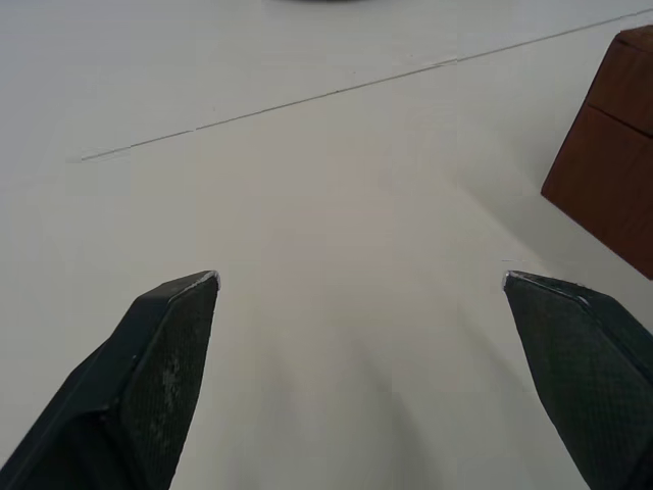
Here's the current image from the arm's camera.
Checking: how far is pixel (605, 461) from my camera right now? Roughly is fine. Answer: 0.06 m.
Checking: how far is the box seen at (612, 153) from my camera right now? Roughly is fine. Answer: 0.17 m.
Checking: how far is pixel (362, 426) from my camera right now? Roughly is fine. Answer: 0.14 m.
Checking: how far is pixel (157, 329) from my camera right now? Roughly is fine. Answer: 0.07 m.
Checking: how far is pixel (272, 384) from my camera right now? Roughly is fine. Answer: 0.14 m.
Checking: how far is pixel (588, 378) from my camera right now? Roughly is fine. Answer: 0.07 m.
